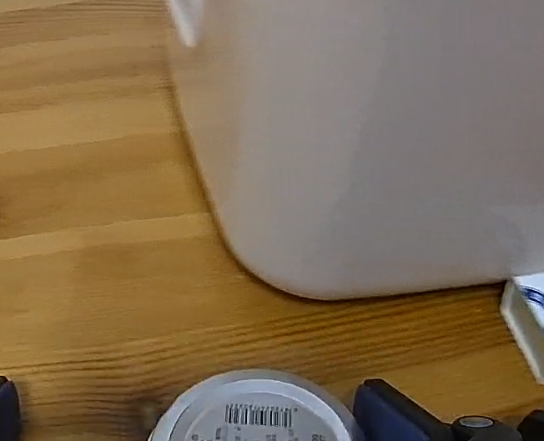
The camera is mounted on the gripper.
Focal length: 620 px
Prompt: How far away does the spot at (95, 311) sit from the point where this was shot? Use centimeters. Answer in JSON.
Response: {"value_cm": 17.6}

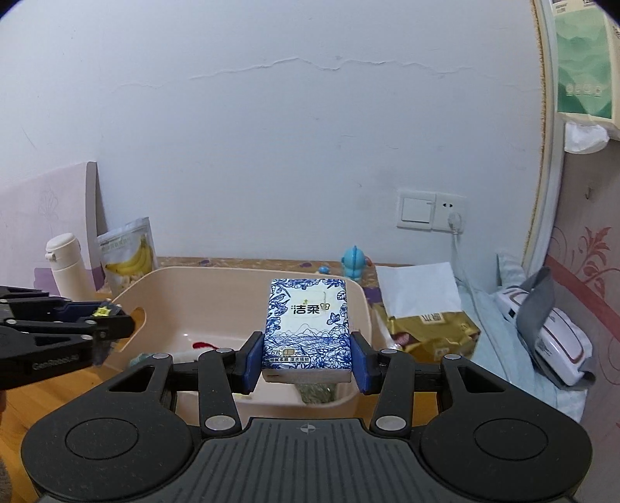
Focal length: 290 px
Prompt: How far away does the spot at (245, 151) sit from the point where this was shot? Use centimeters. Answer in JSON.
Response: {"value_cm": 58.2}

